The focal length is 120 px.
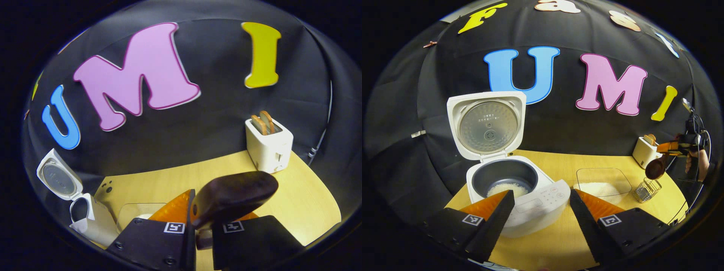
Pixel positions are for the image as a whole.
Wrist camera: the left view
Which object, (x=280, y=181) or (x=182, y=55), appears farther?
(x=280, y=181)

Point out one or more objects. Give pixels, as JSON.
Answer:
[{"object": "container", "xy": [137, 212]}, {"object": "cooker", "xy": [86, 216]}]

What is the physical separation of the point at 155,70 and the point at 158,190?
20.05 inches

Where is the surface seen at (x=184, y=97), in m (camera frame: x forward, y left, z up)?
(0.338, -0.009, 0.126)

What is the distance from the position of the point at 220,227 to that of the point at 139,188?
572mm

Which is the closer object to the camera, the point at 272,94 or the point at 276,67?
the point at 276,67

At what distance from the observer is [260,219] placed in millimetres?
55

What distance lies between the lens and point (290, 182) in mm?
261

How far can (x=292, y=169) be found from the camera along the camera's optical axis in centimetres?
30.1

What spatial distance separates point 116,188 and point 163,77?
0.674 metres

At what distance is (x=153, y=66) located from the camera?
0.877 ft

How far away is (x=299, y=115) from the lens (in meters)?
0.356

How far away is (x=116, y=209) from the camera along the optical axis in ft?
1.362

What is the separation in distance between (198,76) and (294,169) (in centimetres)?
51.4

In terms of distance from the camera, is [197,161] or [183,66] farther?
[197,161]

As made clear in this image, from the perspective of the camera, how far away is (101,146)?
44.8 centimetres

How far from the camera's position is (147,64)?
26.0cm

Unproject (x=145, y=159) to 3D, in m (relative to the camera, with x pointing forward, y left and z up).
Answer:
(0.532, 0.166, -0.122)
